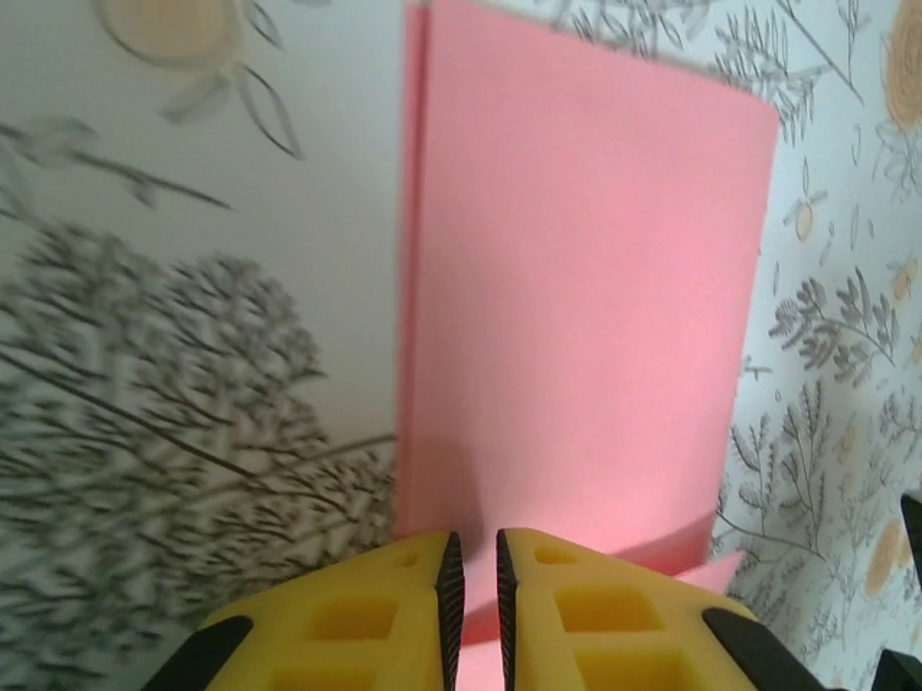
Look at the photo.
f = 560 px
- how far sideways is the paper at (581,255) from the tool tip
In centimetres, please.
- 1.8 cm to the right
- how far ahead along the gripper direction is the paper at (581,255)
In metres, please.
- approx. 0.026 m
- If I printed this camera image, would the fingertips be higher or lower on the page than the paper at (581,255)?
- lower
